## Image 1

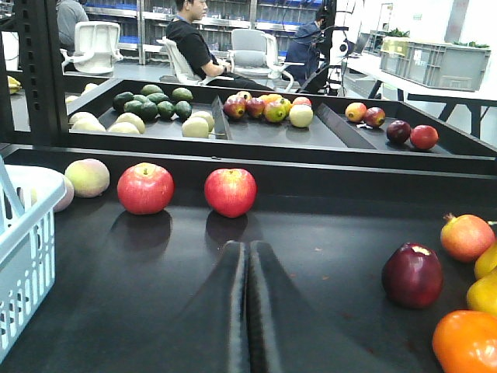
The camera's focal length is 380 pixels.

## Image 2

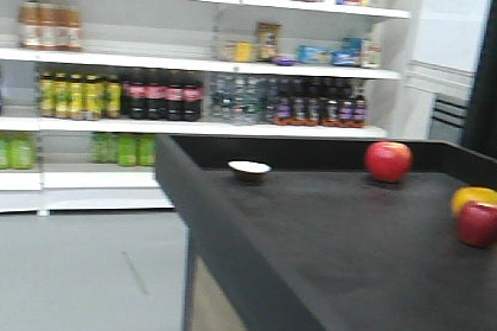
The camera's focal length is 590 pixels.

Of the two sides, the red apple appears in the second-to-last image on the left.
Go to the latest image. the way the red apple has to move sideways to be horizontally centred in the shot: left.
